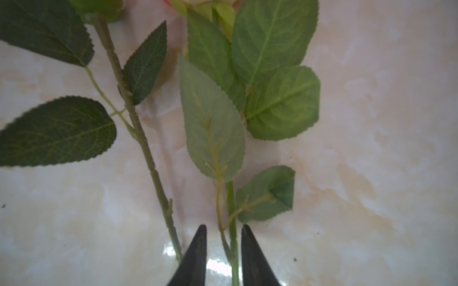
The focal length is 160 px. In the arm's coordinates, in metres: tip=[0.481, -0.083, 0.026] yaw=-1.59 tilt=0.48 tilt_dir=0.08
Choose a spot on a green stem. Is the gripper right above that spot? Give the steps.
Green stem: at (126, 97)
Spot straight below the gripper: (222, 225)
Offset right in the picture ≈ -0.055 m
Offset up in the picture ≈ 0.075 m
Picture right, in the arm's axes = (cos(yaw), sin(yaw)) = (cos(-1.59), sin(-1.59)) = (-0.019, -1.000)
Picture up, in the arm's axes = (-sin(yaw), cos(yaw)) = (1.000, -0.019)
Move = offset right · picture right + offset up · picture up = -0.055 · (-0.019, -1.000) + 0.075 · (1.000, -0.019) = (0.076, 0.054) m
New position = tip + move = (0.481, -0.083) + (0.076, 0.054) = (0.557, -0.029) m
Length of the move = √(0.076² + 0.054²) = 0.093 m
Lined up (within 0.02 m)? 0.093 ≥ 0.02, so no
